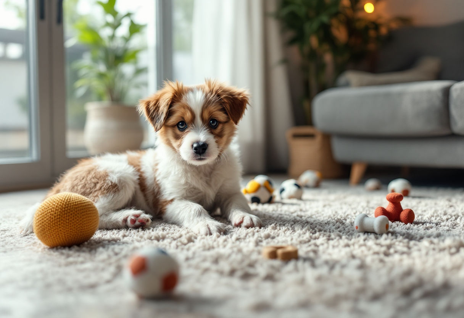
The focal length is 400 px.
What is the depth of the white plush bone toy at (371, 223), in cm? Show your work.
Opposite edges: (354, 222), (389, 225)
Physical size ≈ 12.8 cm
Apparent size = √((389 − 354)² + (225 − 222)²) = 35 px
Depth = focal length × physical size ÷ apparent size = 400 × 12.8 ÷ 35 = 146.3 cm
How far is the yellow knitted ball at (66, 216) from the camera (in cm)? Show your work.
Opposite edges: (33, 220), (99, 220)
Physical size ≈ 22.0 cm
Apparent size = 99 − 33 = 66 px
Depth = focal length × physical size ÷ apparent size = 400 × 22.0 ÷ 66 = 133.3 cm
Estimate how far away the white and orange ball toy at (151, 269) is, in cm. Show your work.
Opposite edges: (123, 272), (179, 272)
Physical size ≈ 12.8 cm
Apparent size = 179 − 123 = 56 px
Depth = focal length × physical size ÷ apparent size = 400 × 12.8 ÷ 56 = 91.4 cm
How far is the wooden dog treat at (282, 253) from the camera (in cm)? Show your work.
Opposite edges: (262, 252), (297, 252)
Physical size ≈ 10.6 cm
Apparent size = 297 − 262 = 35 px
Depth = focal length × physical size ÷ apparent size = 400 × 10.6 ÷ 35 = 121.1 cm
